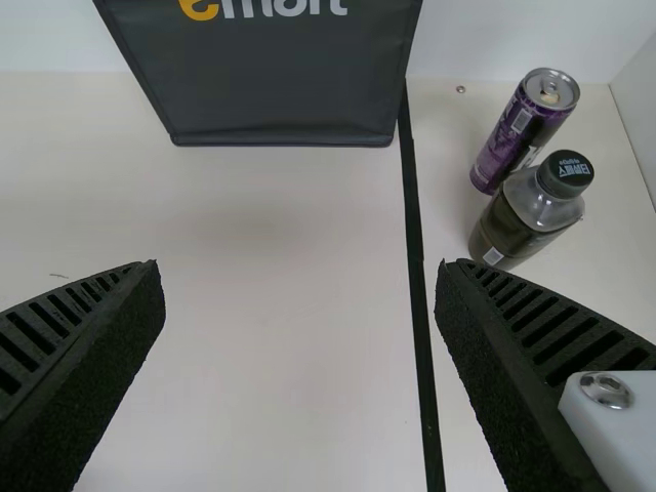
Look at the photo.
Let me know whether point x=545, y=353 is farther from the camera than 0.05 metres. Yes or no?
yes

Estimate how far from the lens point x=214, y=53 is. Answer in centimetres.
~40.3 centimetres

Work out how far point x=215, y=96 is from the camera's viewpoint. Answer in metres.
~0.458 metres

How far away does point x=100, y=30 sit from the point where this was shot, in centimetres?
~52.7 centimetres

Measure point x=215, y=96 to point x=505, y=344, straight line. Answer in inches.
~17.9 inches

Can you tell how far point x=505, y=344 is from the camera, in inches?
~3.1 inches

